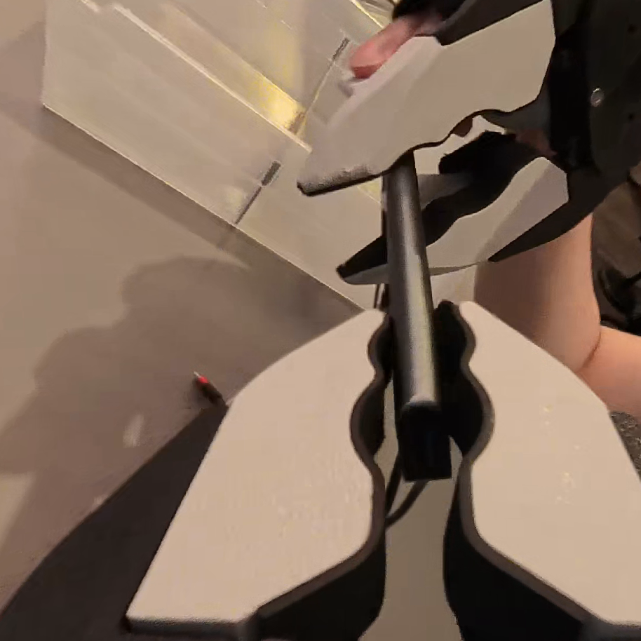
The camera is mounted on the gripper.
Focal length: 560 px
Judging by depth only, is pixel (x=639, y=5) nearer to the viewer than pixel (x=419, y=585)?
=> yes
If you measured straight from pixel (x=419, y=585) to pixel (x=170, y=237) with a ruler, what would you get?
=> around 28.0cm
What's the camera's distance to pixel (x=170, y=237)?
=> around 39.8cm
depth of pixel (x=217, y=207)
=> around 42.2cm
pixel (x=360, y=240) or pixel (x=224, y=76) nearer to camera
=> pixel (x=360, y=240)
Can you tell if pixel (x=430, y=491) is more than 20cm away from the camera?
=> yes
